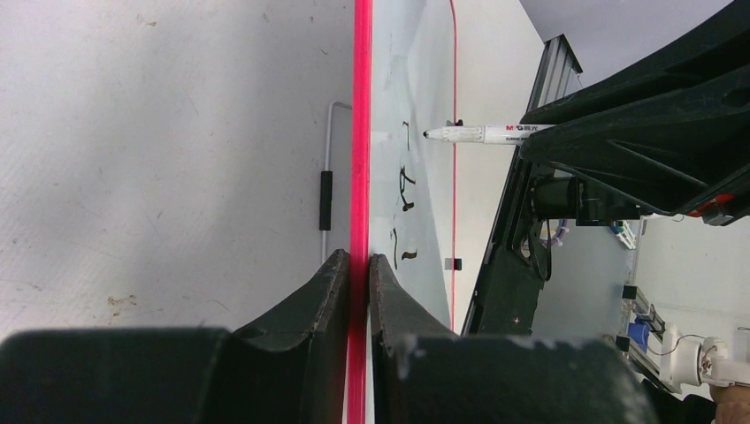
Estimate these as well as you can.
The distance separating the black sleeve at (325, 190) from the fingertips is 7.8 in.
